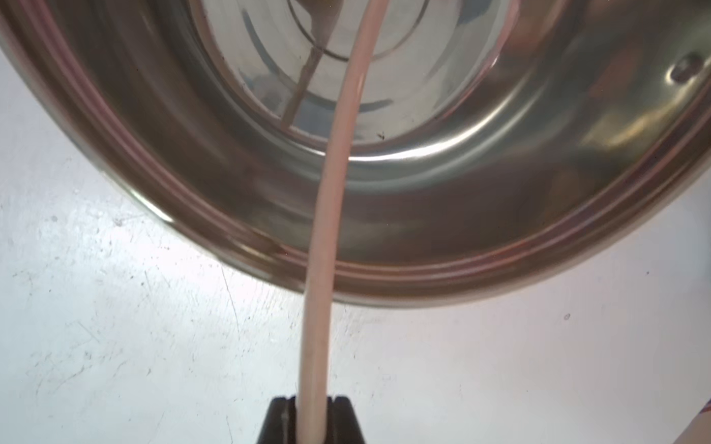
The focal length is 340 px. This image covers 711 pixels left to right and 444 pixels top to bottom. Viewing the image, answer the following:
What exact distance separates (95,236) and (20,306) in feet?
0.24

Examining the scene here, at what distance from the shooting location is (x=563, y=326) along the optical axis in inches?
12.37

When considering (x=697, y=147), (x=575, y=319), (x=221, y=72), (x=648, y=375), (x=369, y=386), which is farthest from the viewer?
(x=648, y=375)

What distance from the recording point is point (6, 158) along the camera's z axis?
0.18 metres

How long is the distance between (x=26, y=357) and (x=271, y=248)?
0.24 meters

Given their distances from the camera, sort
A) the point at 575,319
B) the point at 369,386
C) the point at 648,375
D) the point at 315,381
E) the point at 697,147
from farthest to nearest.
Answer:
the point at 648,375, the point at 575,319, the point at 369,386, the point at 697,147, the point at 315,381

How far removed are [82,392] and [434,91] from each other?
32.2 centimetres

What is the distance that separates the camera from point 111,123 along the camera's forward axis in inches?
3.82

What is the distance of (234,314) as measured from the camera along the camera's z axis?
24.2cm

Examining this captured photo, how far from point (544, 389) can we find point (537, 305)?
0.289ft

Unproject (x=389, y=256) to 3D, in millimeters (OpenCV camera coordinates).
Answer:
(12, 13, 138)

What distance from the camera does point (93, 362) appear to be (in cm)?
22.9

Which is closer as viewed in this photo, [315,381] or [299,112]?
[315,381]

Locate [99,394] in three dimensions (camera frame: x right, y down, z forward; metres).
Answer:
(-0.195, 0.123, 0.238)

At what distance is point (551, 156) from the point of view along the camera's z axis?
161 millimetres

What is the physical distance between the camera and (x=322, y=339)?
0.09 meters

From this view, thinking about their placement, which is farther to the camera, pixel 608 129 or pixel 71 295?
pixel 71 295

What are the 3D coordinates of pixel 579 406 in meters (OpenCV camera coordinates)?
(0.207, 0.162, 0.348)

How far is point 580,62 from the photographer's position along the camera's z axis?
0.17 m

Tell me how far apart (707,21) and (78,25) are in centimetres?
21.5

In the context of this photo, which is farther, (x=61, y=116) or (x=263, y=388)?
(x=263, y=388)

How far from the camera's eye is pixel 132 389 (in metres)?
0.24

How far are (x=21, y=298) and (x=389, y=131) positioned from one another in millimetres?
267
